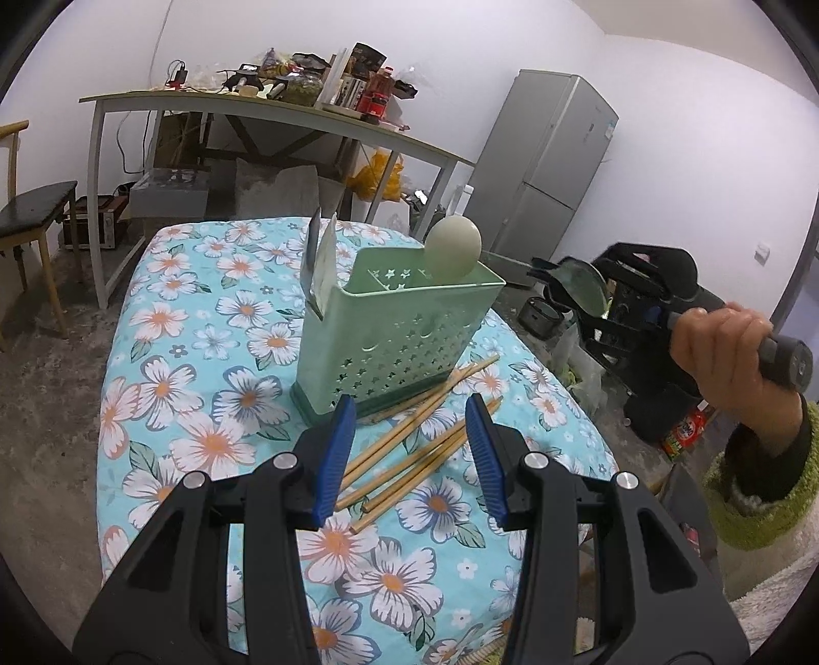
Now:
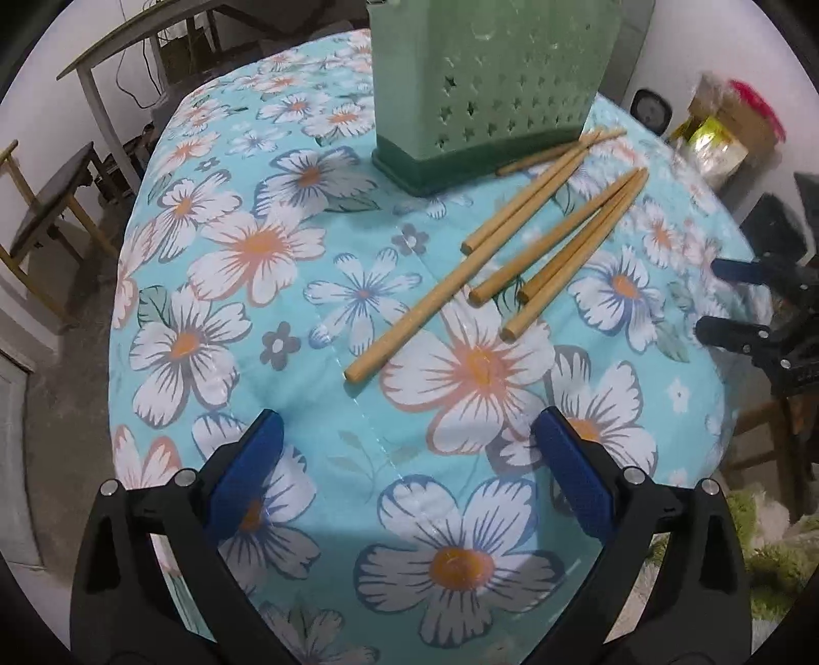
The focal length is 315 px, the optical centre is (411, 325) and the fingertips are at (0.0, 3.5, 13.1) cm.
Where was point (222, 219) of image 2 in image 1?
[191, 413]
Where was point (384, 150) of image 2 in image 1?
[299, 392]
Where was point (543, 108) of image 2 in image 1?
[413, 371]
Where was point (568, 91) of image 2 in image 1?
[438, 354]
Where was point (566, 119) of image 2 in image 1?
[436, 370]
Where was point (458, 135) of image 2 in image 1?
[346, 398]
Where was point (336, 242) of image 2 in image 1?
[262, 458]
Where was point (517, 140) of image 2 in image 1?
[390, 393]
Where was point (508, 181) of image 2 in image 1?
[376, 426]
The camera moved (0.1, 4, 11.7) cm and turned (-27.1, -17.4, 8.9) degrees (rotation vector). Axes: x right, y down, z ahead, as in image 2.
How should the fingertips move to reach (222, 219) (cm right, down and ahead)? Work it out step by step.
In image 1: (191, 413)
Lens distortion: too large to triangulate
Depth ≈ 14.2 cm
Right of the camera ≈ -10.3 cm
Down from the camera ≈ -5.8 cm
Offset = (right, down, depth) - fingertips = (-10.3, -5.8, 14.2) - (0.0, 3.5, 13.1) = (-10.3, -9.3, 1.1) cm
Between the fingers? no
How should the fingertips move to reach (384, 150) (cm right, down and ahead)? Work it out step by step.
In image 1: (299, 392)
Lens distortion: too large to triangulate
Depth ≈ 16.6 cm
Right of the camera ≈ -1.6 cm
Down from the camera ≈ -10.4 cm
Offset = (right, down, depth) - fingertips = (-1.6, -10.4, 16.6) - (0.0, 3.5, 13.1) = (-1.6, -13.9, 3.5) cm
Between the fingers? no
